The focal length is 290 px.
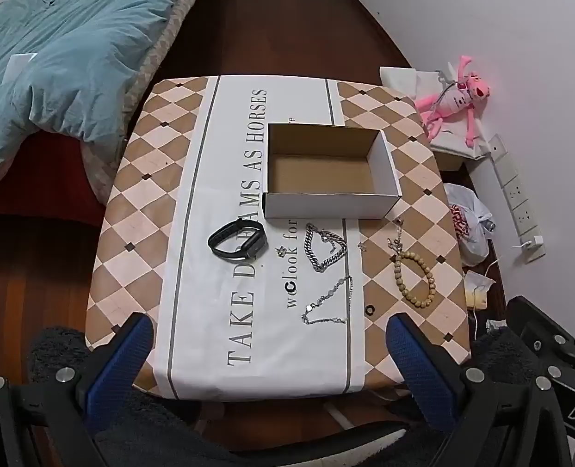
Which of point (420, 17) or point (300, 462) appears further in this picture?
point (420, 17)

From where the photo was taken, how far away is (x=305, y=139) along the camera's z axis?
1.368 ft

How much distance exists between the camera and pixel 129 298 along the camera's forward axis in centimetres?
33.9

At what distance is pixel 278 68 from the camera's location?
1.234 metres

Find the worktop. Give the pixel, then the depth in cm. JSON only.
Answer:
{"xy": [136, 177], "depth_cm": 41.3}

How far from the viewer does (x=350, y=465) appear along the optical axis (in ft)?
0.939

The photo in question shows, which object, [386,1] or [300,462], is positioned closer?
[300,462]

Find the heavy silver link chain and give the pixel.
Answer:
[324, 248]

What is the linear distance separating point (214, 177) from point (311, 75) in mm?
1088

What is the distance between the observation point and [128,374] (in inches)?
3.09

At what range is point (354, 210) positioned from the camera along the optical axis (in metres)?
0.385

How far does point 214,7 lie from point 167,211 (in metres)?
2.018

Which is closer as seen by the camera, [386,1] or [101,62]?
[101,62]

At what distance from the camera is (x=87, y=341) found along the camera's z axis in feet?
1.004

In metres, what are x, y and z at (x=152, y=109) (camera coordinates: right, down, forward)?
(-0.262, -0.246, 0.476)

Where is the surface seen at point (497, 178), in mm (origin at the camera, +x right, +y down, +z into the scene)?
(746, -191, 786)

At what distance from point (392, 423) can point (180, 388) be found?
31.5 centimetres

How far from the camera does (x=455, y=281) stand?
38.7 centimetres

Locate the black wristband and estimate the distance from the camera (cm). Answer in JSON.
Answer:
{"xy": [236, 239], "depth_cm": 38.6}

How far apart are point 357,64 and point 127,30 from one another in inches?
48.61

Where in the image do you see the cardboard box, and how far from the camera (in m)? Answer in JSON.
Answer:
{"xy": [330, 172], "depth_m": 0.441}
